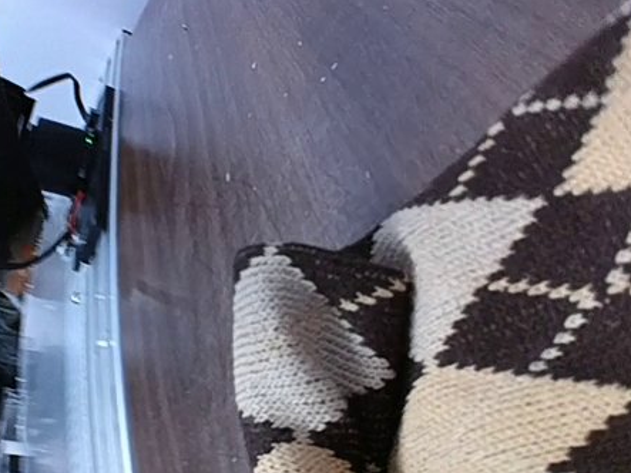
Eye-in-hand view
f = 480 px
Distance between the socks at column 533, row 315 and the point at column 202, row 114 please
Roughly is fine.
19 centimetres.

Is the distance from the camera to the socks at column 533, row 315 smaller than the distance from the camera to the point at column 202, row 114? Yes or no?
Yes.

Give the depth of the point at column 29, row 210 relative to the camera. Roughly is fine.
8 centimetres.

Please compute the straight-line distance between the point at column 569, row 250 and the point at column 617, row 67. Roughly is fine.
3 centimetres.

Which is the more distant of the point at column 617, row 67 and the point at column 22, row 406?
The point at column 22, row 406.

